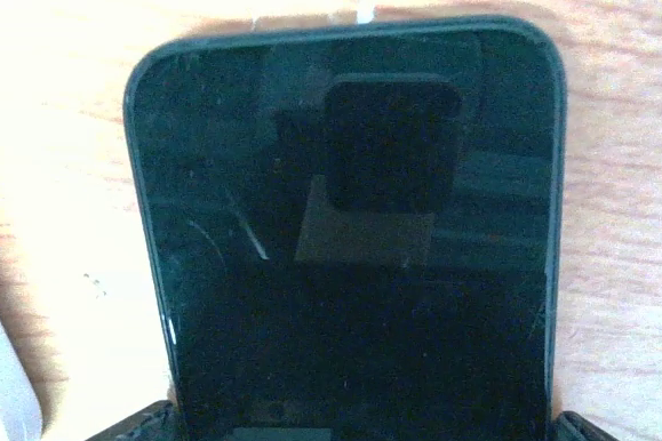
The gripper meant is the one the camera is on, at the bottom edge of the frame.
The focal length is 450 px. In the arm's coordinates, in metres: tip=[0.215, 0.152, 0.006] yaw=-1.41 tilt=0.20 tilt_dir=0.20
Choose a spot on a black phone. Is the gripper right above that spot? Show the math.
Black phone: at (350, 187)
Spot straight below the gripper: (367, 424)
Gap right in the picture: about -0.002 m
Gap up in the picture: about 0.050 m
Picture right, in the arm's axes = (cos(yaw), sin(yaw)) = (cos(-1.41), sin(-1.41)) = (0.160, -0.987)
Picture up, in the arm's axes = (-sin(yaw), cos(yaw)) = (0.987, 0.160)
Move = gap right * picture right + gap up * picture up = -0.002 * (0.160, -0.987) + 0.050 * (0.987, 0.160) = (0.049, 0.010) m
New position = tip + move = (0.215, 0.152) + (0.049, 0.010) = (0.264, 0.162) m
Distance to move = sqrt(0.049^2 + 0.010^2) = 0.050 m
Lined up (within 0.02 m)? 0.050 >= 0.02, so no
